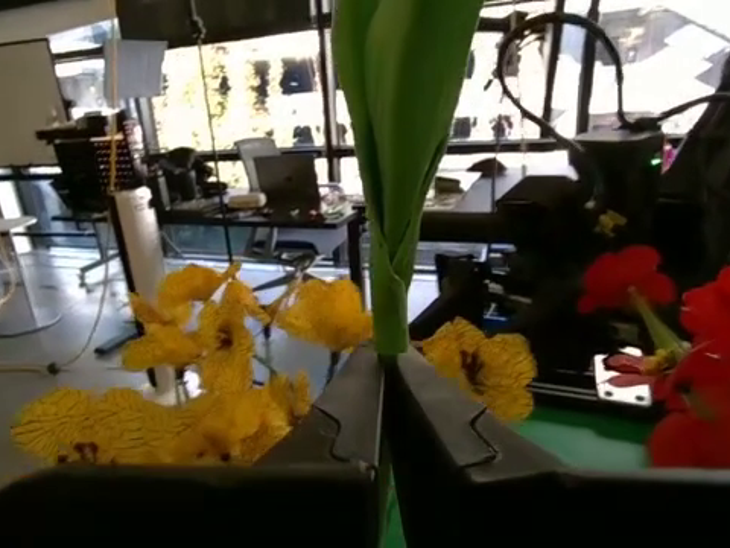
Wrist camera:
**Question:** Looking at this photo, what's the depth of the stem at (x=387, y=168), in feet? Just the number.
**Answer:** 0.3

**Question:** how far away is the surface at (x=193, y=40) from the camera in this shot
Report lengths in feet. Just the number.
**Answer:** 10.9

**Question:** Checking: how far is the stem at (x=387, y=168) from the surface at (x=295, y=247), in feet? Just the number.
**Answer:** 9.6

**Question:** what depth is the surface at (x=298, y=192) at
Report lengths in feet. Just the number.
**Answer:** 7.5

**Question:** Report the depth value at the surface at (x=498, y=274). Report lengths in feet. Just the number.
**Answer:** 1.3

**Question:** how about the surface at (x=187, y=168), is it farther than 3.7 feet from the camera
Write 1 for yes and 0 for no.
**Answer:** 1

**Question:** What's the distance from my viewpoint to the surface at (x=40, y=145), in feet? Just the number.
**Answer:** 11.0

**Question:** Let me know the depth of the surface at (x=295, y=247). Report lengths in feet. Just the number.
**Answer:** 9.8

